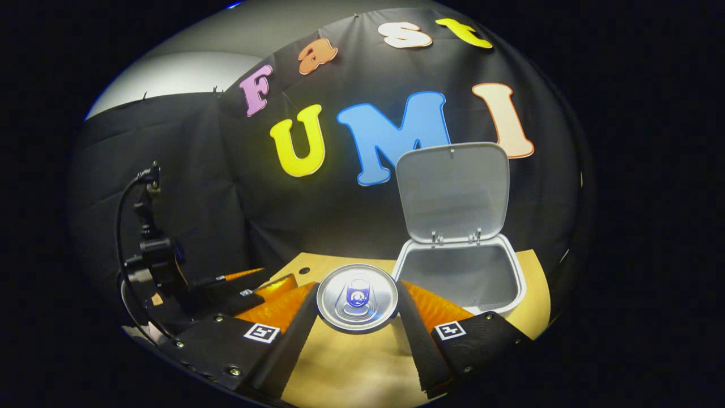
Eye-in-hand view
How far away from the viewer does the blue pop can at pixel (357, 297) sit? Maybe 11.6 centimetres.
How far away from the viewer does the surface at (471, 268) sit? Maybe 32.0 centimetres.
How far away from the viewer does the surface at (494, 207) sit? Maybe 25.8 centimetres.
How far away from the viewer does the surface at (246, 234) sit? Maybe 80.1 centimetres.
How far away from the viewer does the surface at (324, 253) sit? Maybe 79.4 centimetres.
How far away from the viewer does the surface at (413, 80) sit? Maybe 42.5 centimetres.
